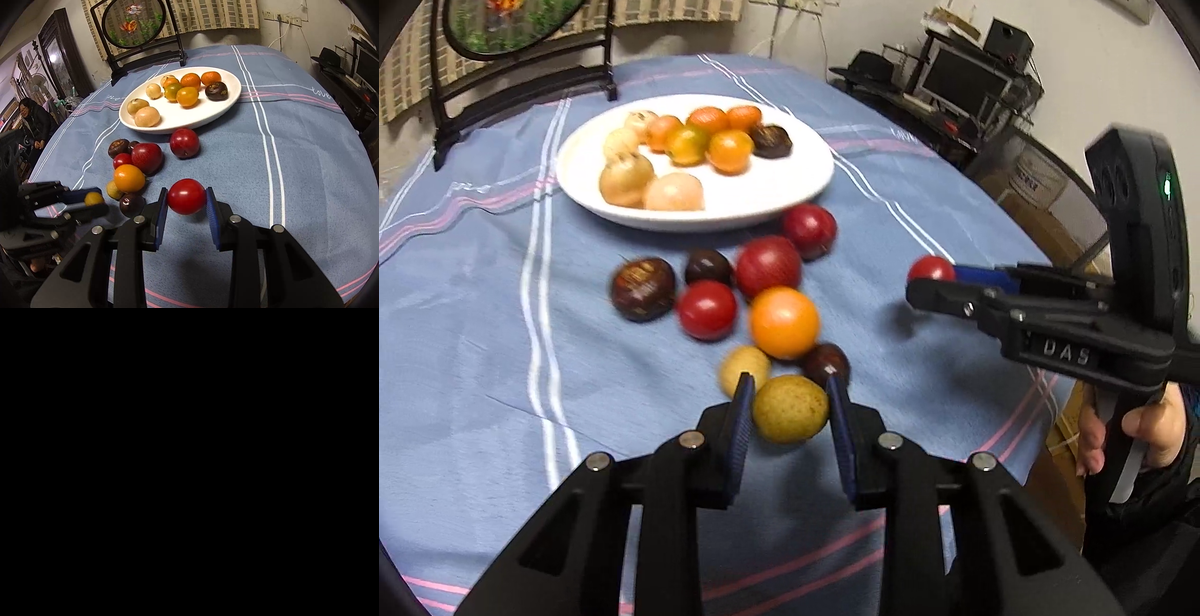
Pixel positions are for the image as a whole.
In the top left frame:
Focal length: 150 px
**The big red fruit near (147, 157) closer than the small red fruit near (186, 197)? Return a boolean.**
false

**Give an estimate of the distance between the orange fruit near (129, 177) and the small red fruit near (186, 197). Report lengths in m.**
0.081 metres

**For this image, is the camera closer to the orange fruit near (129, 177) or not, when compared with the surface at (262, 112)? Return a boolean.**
true

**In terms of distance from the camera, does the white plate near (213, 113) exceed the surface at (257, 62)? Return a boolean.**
false

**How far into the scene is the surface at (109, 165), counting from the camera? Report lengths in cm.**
22.4 centimetres

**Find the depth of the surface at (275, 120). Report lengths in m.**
0.200 metres

